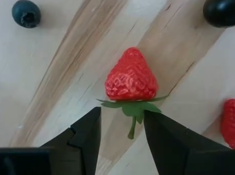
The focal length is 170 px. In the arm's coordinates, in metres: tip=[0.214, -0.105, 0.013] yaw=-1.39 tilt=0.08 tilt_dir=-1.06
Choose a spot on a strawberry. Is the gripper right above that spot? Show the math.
Strawberry: pixel (131, 76)
Where the gripper would land: (123, 114)
Gap right in the image ≈ 0.004 m
Gap up in the image ≈ 0.027 m
Image right, in the arm's axes = (cos(yaw), sin(yaw)) = (cos(-1.39), sin(-1.39)) = (0.180, -0.984)
Image up, in the arm's axes = (-sin(yaw), cos(yaw)) = (0.984, 0.180)
Move = gap right × image right + gap up × image up = 0.004 × (0.180, -0.984) + 0.027 × (0.984, 0.180) = (0.027, 0.001) m
Goal = tip + move = (0.214, -0.105) + (0.027, 0.001) = (0.241, -0.104) m
Distance to move = √(0.027² + 0.001²) = 0.027 m
Lined up (within 0.02 m)? 0.027 ≥ 0.02, so no
